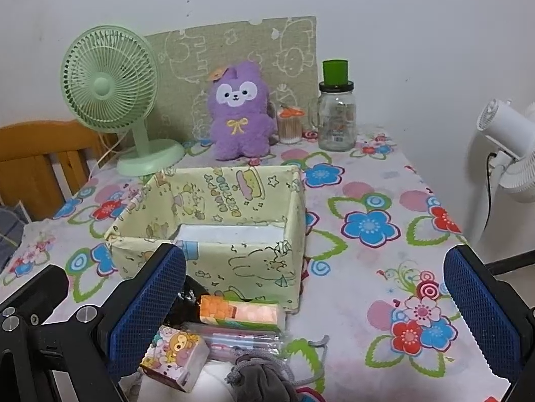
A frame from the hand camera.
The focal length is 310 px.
Operator: For someone facing the camera, would it be right to tell them the green desk fan is on their right compared to the purple plush?
Robot: yes
Operator: Would the purple plush have to move leftward in the image to sit directly above or below the green desk fan?
Robot: yes
